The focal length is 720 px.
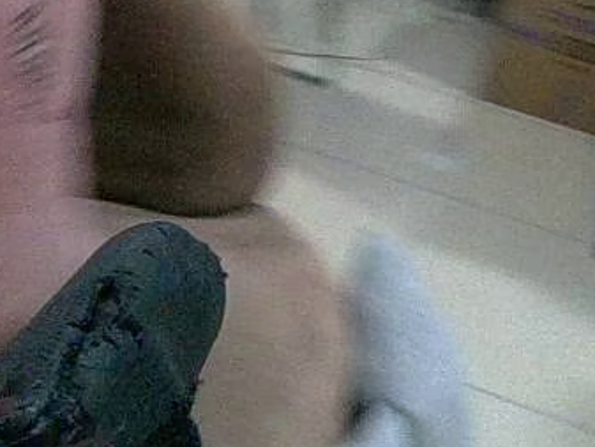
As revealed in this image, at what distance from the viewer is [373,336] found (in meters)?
0.741

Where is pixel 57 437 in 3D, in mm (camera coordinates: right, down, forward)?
(-20, 18, 66)

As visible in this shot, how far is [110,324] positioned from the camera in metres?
0.077

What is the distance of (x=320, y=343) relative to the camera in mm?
683

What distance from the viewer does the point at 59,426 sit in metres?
0.067

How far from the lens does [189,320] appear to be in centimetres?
9.1

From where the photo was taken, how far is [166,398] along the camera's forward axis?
0.266 ft

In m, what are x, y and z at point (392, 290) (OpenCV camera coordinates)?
(0.104, 0.074, 0.784)

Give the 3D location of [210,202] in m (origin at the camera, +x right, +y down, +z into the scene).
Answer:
(-0.095, -0.024, 0.829)

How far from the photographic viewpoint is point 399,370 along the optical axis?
70.1 cm

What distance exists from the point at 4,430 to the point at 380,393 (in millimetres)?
659

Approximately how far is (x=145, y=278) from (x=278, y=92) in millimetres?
735

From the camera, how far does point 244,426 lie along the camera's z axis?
58.5 centimetres

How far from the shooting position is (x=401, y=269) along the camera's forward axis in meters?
0.811
